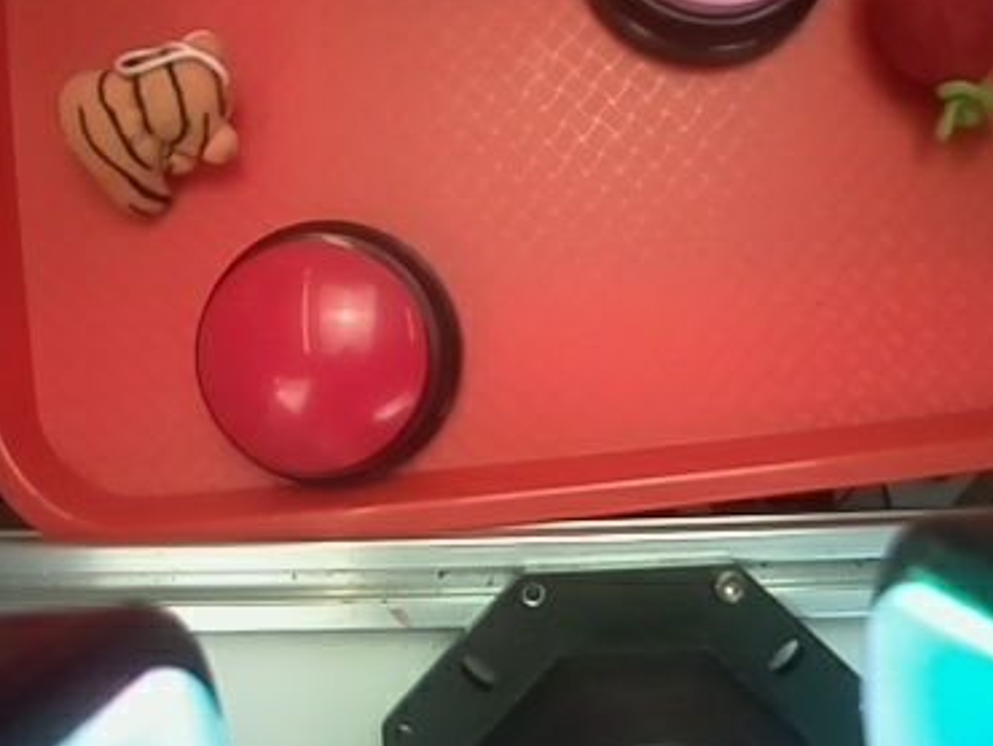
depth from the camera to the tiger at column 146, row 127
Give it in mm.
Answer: 274 millimeters
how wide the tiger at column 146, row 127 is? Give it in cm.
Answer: 5.4 centimeters
